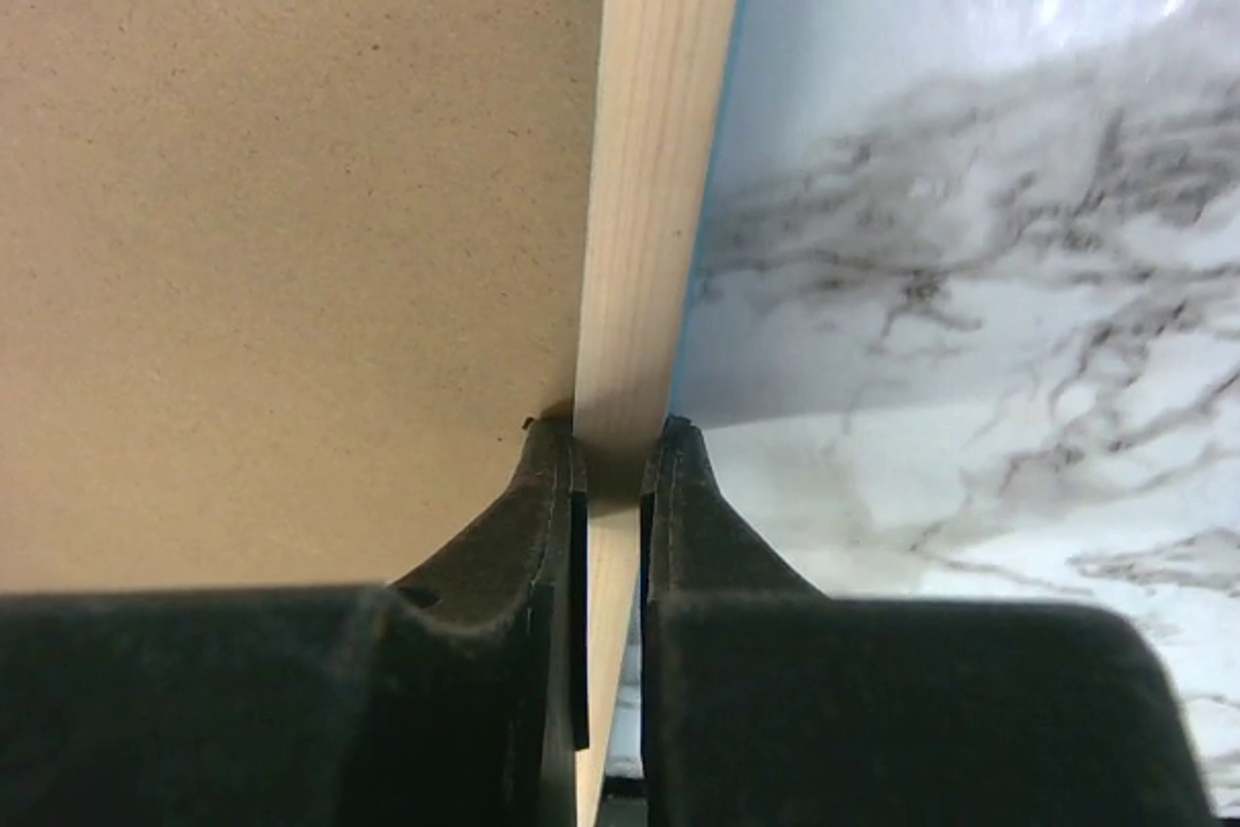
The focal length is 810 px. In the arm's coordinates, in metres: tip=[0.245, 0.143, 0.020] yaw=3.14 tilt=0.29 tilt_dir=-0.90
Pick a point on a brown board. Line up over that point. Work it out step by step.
Brown board: pixel (297, 68)
Spot straight below the gripper: (633, 426)
Error right in the image ~ -0.047 m
Error up in the image ~ 0.068 m
Image right, in the arm's axes = (cos(yaw), sin(yaw)) = (cos(3.14), sin(3.14)) = (-1.000, 0.002)
Image up, in the arm's axes = (-sin(yaw), cos(yaw)) = (-0.002, -1.000)
Move = error right * image right + error up * image up = -0.047 * (-1.000, 0.002) + 0.068 * (-0.002, -1.000) = (0.047, -0.068) m
Goal = tip + move = (0.245, 0.143) + (0.047, -0.068) = (0.292, 0.075) m
Distance to move = sqrt(0.047**2 + (-0.068)**2) = 0.083 m
Lined up to begin with (within 0.02 m)? 0.083 >= 0.02, so no
